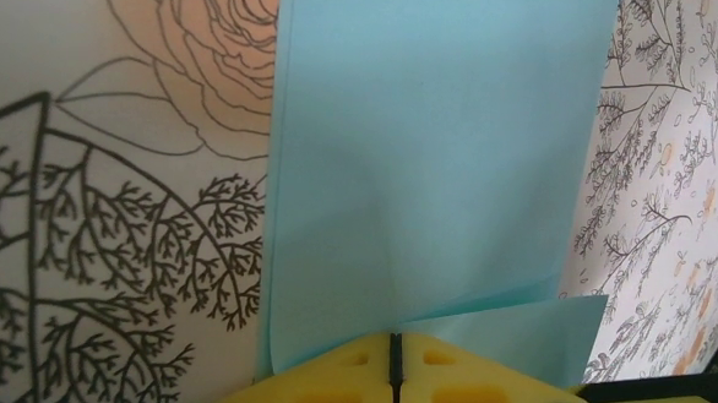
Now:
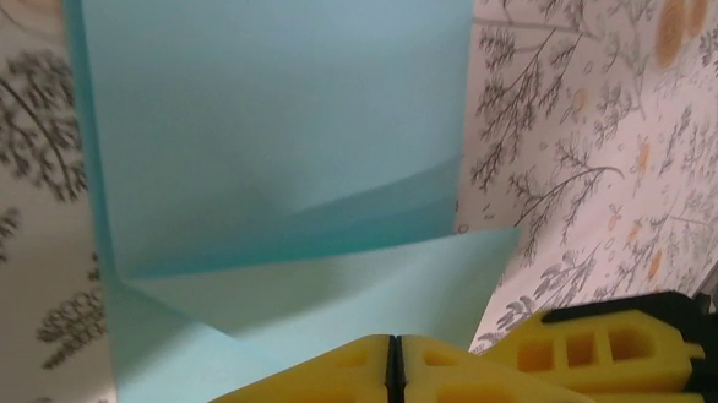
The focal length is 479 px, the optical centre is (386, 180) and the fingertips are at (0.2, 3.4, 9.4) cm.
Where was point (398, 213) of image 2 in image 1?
[514, 291]
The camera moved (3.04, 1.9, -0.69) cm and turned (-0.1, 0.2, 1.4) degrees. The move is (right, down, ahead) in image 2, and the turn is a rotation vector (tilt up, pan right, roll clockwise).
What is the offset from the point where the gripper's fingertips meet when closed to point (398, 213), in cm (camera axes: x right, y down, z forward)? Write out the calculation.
Same point in image 1: (514, 291)
Lens distortion: small
With the camera's turn undone = (514, 291) rotated by (0.1, -0.2, -1.4) degrees = (515, 287)
Parallax in x = 515 − 398 = 117 px
Pixels from centre = 515 − 386 = 129 px
Depth = (focal length × move right − pixels from centre × move ahead) / parallax = (479 × 3.04 − 129 × (-0.69)) / 117 = (1456.16 − (-89.01)) / 117 = 1545.17 / 117 = 13.2 cm
Right of the camera = (x − centre x) × depth / focal length = (398 − 386) × 13.2 / 479 = 0.3 cm
Down from the camera = (y − centre y) × depth / focal length = (213 − 180) × 13.2 / 479 = 0.9 cm
From the fingertips = (right, down, depth) − fingertips = (0.3, 0.9, 13.2) − (0.2, 3.4, 9.4) = (0.1, -2.5, 3.8) cm
Would the fingertips close on that exact spot? no
